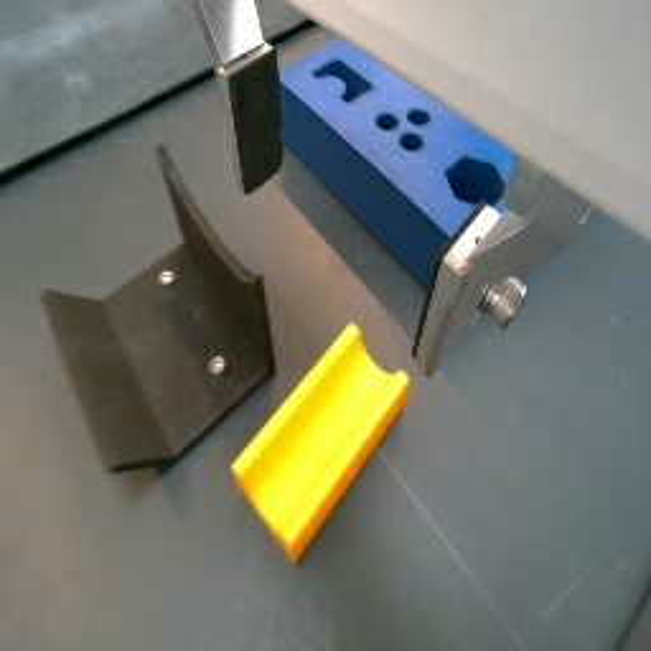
I need to know which of the spot at <517, 542> and the spot at <186, 123> is farther from the camera. Return JSON.
=> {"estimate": "spot at <186, 123>"}
What depth does the camera see the spot at <87, 415> at (centimetres)? Return JSON.
=> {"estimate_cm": 22.2}
Taking depth into account, what's the distance between the spot at <517, 542> and the spot at <380, 130> (centimetres)? Return JSON.
=> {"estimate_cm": 23.4}
How far would I have to move to get from the spot at <484, 136> to the spot at <87, 415> in a straight line (centimetres)? Return JSON.
=> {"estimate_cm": 31.0}
Estimate depth: the spot at <130, 517>. (in centimetres) Return JSON.
=> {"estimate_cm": 23.1}
How far off is the spot at <113, 420> from whoever took this picture (centimetres)? Return JSON.
=> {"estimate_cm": 22.6}
What's the depth to the spot at <380, 130> (centimetres)? Return JSON.
=> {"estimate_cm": 31.1}
Estimate depth: the spot at <484, 136>. (in centimetres) Return JSON.
=> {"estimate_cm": 30.6}
